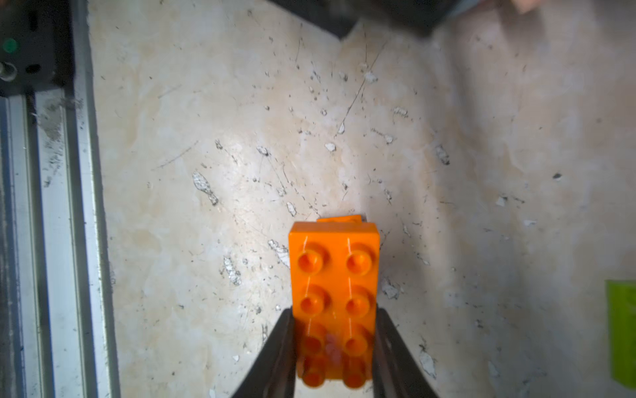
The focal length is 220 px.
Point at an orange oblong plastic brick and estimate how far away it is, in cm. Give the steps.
Location: (334, 246)
Edge pixels: (292, 301), (375, 301)
Span in the image = 375 − 292 = 83 px
Actual span ≈ 2.9 cm
Distance from the camera = focal length × actual span / span in the image = 220 × 2.9 / 83 = 7.7 cm
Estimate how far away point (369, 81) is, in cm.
16.9
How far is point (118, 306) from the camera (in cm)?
16.3
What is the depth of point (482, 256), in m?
0.160
